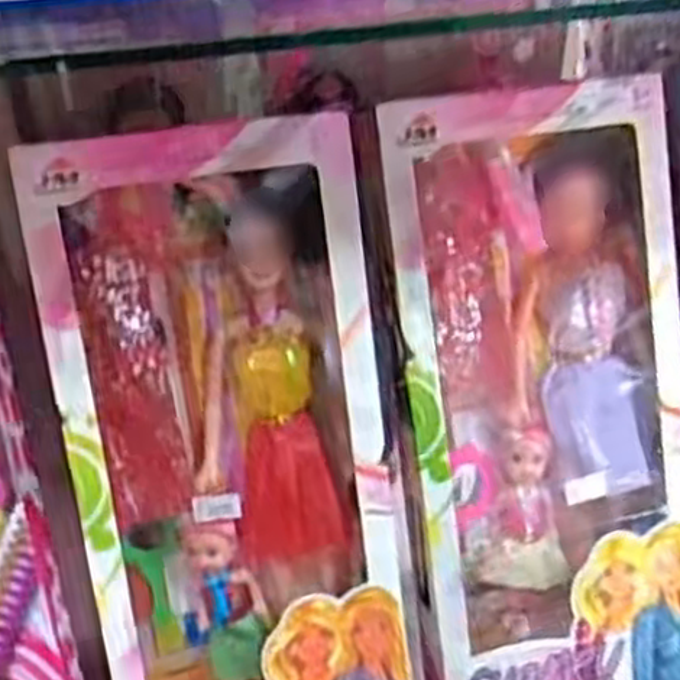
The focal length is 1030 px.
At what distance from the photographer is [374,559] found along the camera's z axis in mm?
485

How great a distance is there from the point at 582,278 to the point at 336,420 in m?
0.142

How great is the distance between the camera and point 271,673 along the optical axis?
0.491 m

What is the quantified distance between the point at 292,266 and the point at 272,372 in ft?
0.175

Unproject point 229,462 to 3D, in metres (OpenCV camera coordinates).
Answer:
(-0.053, 0.059, 0.498)

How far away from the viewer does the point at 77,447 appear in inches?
17.80

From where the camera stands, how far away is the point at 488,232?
50.9cm

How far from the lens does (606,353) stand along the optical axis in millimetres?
515

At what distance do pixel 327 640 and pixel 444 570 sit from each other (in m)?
0.065

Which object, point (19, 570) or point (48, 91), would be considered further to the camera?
point (48, 91)

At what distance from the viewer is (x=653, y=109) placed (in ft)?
1.601

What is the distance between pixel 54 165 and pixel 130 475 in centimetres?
14.3

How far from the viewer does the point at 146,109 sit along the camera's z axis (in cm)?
53.6

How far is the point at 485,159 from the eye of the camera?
497mm

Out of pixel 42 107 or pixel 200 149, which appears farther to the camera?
pixel 42 107

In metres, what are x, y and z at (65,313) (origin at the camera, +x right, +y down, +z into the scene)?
(-0.115, -0.011, 0.440)

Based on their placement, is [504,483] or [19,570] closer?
[19,570]

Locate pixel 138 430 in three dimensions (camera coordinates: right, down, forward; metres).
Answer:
(-0.090, 0.041, 0.466)

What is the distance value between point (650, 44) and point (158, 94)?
0.260 meters

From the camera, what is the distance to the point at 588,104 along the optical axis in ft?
1.615
